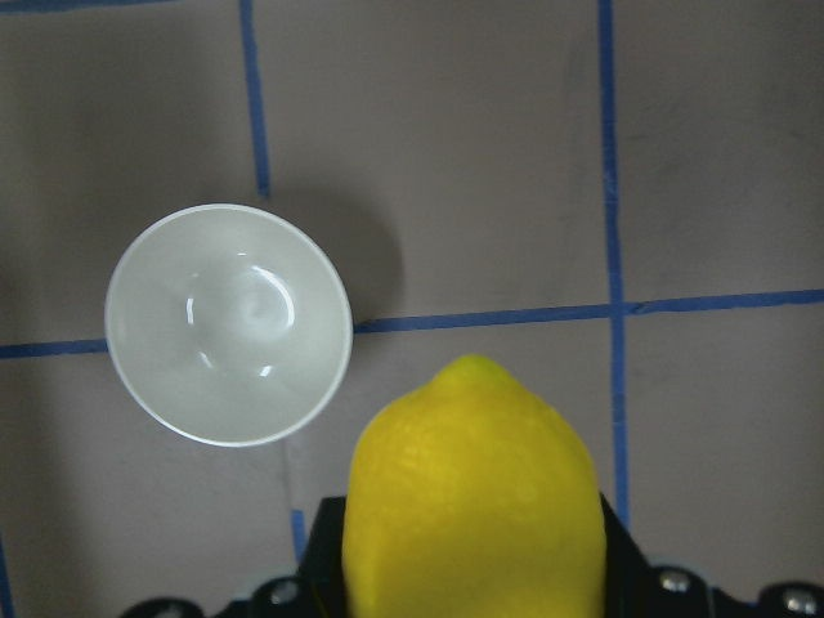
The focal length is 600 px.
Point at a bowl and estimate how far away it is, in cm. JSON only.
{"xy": [229, 314], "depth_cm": 42.5}
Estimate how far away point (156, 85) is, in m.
0.413
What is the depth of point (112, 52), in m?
0.409
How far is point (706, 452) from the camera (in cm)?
44.6
